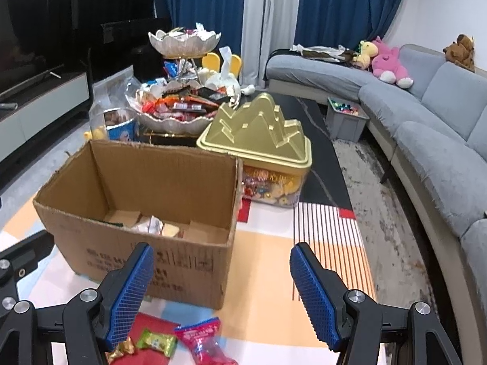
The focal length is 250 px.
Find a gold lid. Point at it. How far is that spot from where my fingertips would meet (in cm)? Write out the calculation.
Where the fingertips would meet: at (224, 246), depth ≈ 12.9 cm
Gold lid: at (253, 132), depth ≈ 41.1 cm
Forward = object depth - fingertip depth = 41.1 - 12.9 = 28.2 cm
Right of the fingertips ≈ 5.1 cm
Down from the fingertips ≈ -11.3 cm
Straight-line distance = √(forward² + right² + down²) = √(28.2² + 5.1² + (-11.3)²) = 30.8 cm
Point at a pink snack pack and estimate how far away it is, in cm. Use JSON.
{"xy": [199, 338], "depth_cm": 23.7}
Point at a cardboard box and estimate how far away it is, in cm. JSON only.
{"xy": [109, 181], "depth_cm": 37.7}
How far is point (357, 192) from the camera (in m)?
1.144
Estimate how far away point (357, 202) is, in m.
1.080
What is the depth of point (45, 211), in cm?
22.3
